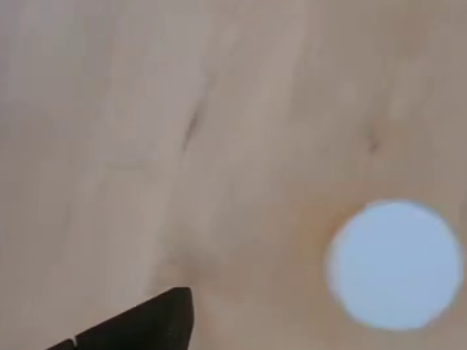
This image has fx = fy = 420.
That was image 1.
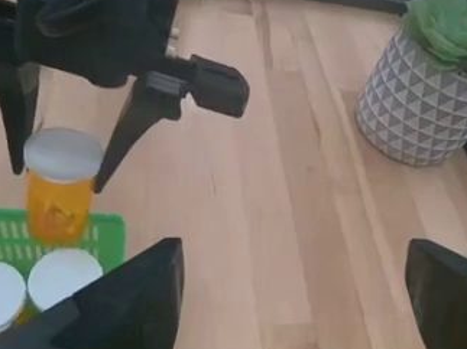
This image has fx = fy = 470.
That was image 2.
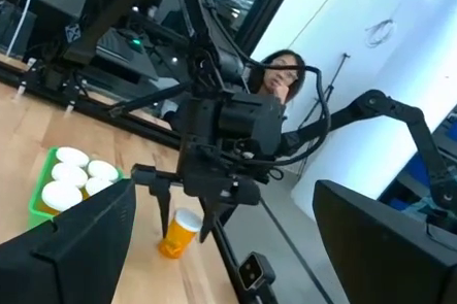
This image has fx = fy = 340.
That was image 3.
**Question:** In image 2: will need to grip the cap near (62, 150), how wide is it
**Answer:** Approximately 4.3 cm.

